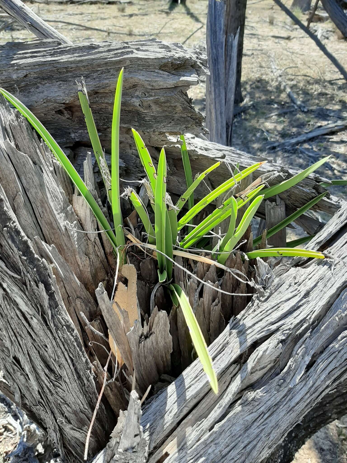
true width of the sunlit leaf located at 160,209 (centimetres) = 2.0
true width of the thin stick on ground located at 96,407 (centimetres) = 0.4
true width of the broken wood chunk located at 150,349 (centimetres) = 6.9
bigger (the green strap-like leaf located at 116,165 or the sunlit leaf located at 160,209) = green strap-like leaf
